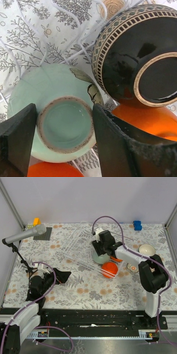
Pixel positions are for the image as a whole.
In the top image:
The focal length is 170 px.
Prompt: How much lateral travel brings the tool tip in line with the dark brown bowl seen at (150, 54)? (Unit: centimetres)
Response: For the dark brown bowl seen at (150, 54): 7.3 cm right.

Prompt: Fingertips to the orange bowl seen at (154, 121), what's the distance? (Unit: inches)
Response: approx 4.3 in

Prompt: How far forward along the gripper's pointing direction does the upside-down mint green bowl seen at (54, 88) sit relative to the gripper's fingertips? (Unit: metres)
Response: It's 0.016 m.

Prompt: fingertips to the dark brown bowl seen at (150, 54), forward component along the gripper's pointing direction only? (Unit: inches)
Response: It's 1.1 in.

